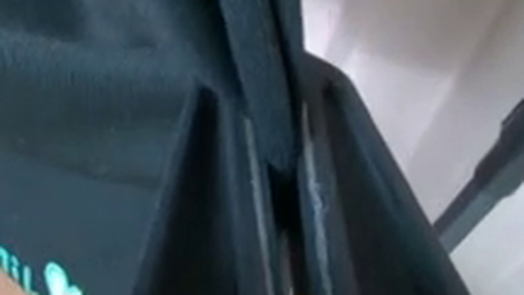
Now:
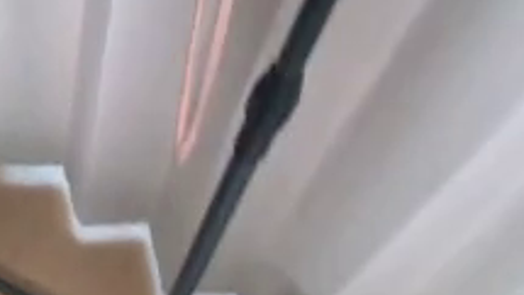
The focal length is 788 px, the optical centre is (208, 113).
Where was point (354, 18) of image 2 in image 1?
out of view
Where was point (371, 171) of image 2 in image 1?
out of view
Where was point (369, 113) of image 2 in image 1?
out of view
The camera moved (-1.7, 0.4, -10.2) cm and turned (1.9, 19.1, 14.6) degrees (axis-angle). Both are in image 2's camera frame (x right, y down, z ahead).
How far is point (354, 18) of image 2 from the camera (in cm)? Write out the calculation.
In image 1: out of view, so can't triangulate
Depth by eye ≈ 82.6 cm
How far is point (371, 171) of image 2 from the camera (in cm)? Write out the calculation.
In image 1: out of view, so can't triangulate
Depth by eye ≈ 100.1 cm
